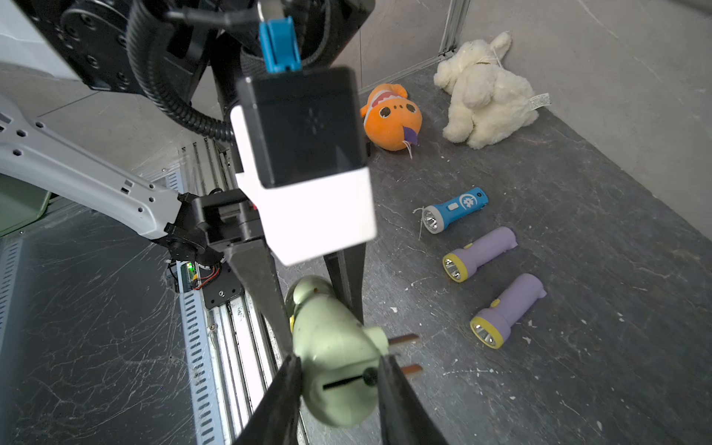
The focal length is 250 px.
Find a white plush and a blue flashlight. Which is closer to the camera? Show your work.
White plush: pixel (488, 112), depth: about 48.8 cm
Blue flashlight: pixel (441, 214), depth: about 43.2 cm
Comparison: 43.2 < 48.8
Closer to the camera: blue flashlight
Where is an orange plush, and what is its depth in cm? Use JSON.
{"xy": [394, 118], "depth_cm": 48.3}
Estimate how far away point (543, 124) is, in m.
0.541
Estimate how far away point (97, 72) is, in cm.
13.9
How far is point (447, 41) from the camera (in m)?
0.719
